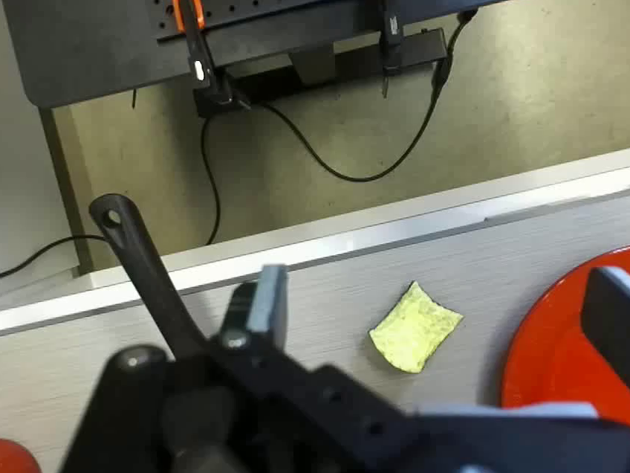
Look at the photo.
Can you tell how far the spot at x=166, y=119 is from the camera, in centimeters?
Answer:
Roughly 145 centimeters.
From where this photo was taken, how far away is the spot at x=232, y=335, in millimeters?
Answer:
Roughly 118 millimeters.
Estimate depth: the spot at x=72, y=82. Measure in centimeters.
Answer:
Roughly 63 centimeters.
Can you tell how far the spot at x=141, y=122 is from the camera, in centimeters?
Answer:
Roughly 146 centimeters.
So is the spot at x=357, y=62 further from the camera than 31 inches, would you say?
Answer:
Yes.
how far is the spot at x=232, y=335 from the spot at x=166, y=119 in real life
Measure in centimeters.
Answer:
Roughly 143 centimeters.
